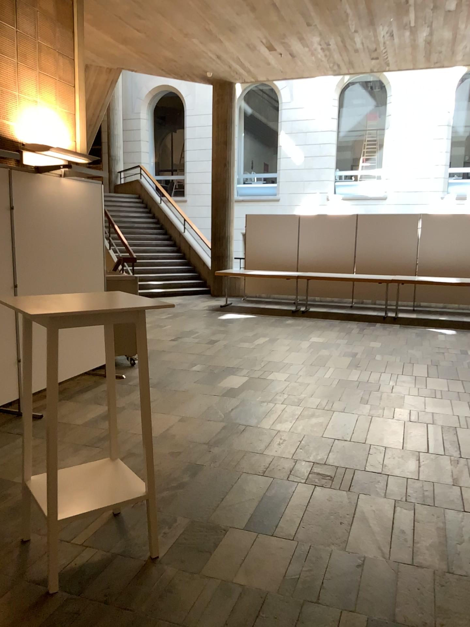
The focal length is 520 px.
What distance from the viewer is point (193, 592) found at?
2.16 m

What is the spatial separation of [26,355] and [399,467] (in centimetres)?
239

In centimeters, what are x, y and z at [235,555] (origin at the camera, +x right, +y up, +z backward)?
(0, -115, -242)

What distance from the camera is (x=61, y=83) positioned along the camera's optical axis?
487 centimetres

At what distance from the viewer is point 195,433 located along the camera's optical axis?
3877mm

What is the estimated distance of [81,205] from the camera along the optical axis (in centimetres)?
486

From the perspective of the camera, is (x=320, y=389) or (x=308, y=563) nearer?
(x=308, y=563)

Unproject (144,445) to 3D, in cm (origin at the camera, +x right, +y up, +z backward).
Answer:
(-45, -69, -261)

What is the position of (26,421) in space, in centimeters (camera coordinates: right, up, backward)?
(-103, -57, -259)

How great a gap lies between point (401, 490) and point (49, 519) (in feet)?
6.50

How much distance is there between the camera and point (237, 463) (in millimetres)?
3416

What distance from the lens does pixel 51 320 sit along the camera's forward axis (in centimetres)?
214

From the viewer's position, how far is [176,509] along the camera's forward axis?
2.82 meters

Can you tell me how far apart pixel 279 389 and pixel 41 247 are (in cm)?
245

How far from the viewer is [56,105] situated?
4828mm

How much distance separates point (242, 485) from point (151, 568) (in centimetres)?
91

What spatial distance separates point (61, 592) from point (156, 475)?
110 cm

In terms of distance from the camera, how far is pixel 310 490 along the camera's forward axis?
3066 millimetres

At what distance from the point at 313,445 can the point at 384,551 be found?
125 centimetres
